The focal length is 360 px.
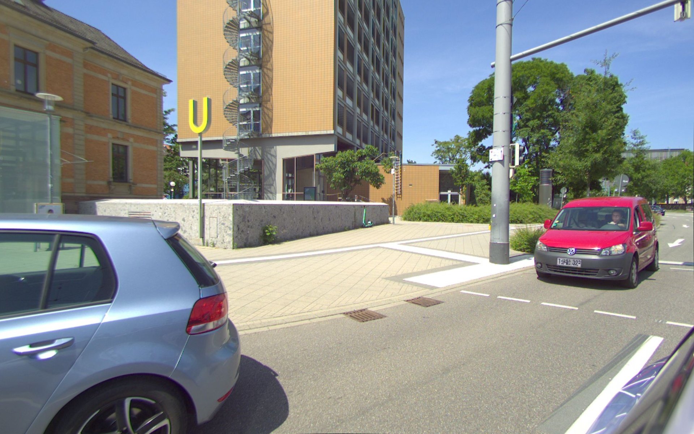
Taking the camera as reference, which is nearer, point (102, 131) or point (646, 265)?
point (646, 265)

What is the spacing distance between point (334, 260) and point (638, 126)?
79.9 feet

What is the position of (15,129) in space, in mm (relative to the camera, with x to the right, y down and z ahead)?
(-10984, -2691, 12046)

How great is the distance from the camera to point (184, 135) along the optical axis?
1505 inches

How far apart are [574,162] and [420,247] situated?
8.23 meters

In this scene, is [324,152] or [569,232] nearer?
[569,232]

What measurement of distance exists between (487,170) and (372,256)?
5303 centimetres

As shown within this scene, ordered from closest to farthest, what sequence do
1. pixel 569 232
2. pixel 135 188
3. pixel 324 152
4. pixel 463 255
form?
pixel 569 232, pixel 463 255, pixel 135 188, pixel 324 152

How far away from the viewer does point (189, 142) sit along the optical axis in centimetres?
3847

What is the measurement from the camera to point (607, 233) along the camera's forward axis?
717cm

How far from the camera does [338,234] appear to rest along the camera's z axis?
1520cm

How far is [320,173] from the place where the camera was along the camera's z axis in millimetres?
37523

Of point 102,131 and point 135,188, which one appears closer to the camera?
point 102,131

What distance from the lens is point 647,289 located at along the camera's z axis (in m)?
6.68

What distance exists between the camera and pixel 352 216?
18.4 meters

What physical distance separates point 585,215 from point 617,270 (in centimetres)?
238

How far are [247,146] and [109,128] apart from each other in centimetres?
1306

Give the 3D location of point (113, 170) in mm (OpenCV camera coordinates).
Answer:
(-17920, -3168, 28053)

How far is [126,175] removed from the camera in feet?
86.7

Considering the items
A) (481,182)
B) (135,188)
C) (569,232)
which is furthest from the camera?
(481,182)

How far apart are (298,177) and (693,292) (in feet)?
115

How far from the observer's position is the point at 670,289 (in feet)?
21.7

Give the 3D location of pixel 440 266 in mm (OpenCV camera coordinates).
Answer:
(2469, 1297, 9038)
